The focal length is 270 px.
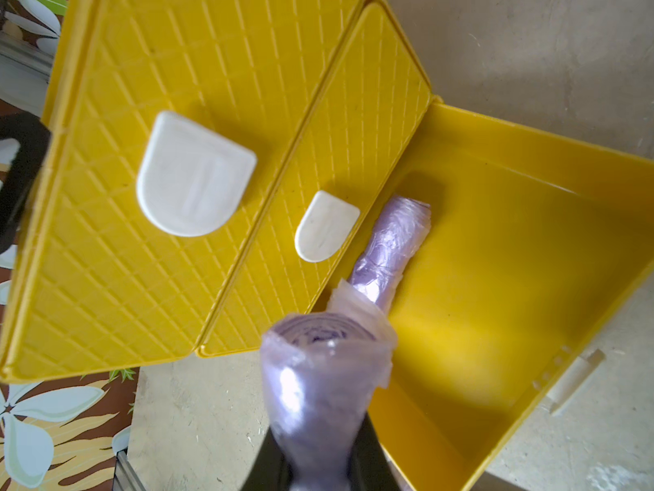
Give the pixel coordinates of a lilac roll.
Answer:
[322, 374]

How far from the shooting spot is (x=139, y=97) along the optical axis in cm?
8.1

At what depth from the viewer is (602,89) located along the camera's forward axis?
0.179m

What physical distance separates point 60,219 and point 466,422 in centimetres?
24.6

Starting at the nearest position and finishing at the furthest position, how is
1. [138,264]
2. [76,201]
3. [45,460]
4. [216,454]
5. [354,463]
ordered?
[354,463] → [76,201] → [138,264] → [216,454] → [45,460]

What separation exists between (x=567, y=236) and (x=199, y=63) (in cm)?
21.7

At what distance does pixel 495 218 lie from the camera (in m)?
0.202

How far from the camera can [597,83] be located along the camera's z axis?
180 millimetres

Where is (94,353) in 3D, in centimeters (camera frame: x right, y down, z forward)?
(-9.9, 4.2, 11.3)

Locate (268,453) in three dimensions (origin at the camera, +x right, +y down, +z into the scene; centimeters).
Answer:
(-1.4, 4.4, 6.2)

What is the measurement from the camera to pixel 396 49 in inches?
5.08

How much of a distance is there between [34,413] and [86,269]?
0.681 m

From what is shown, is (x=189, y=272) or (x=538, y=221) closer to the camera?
(x=189, y=272)

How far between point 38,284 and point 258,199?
8.1 centimetres

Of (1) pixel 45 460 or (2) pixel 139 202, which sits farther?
(1) pixel 45 460

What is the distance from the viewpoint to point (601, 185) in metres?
0.155

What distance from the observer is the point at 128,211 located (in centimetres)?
9.5

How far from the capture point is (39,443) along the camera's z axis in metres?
0.503

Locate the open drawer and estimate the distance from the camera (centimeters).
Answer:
[543, 178], 18.6 centimeters
